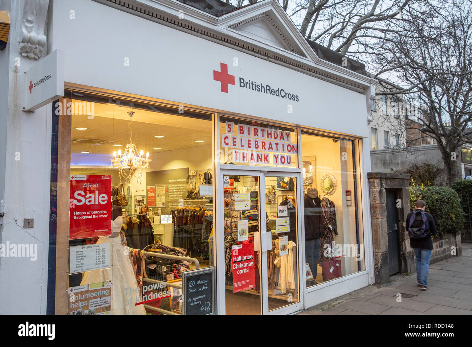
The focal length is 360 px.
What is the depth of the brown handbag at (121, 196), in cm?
475.2
